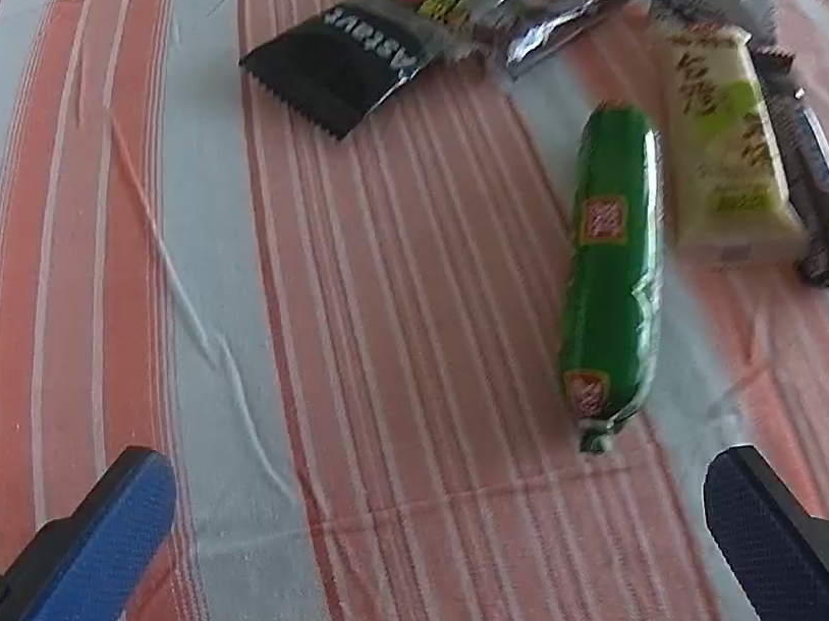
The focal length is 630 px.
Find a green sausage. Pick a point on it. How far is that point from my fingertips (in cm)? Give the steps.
Where the fingertips would meet: pixel (434, 436), depth ≈ 13.1 cm
Green sausage: pixel (612, 272), depth ≈ 14.2 cm
Ahead = object depth − fingertip depth = 14.2 − 13.1 = 1.1 cm
Right of the fingertips ≈ 4.1 cm
Down from the fingertips ≈ -3.5 cm
Distance = √(ahead² + right² + down²) = √(1.1² + 4.1² + (-3.5)²) = 5.5 cm
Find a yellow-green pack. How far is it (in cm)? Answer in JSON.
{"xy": [722, 139], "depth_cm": 18.0}
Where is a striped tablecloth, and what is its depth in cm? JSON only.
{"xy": [41, 222], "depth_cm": 15.2}
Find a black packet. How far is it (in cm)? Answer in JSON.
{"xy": [347, 59], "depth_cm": 18.0}
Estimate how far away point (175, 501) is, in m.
0.121
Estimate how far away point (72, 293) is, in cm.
14.2
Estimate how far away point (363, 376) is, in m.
0.143
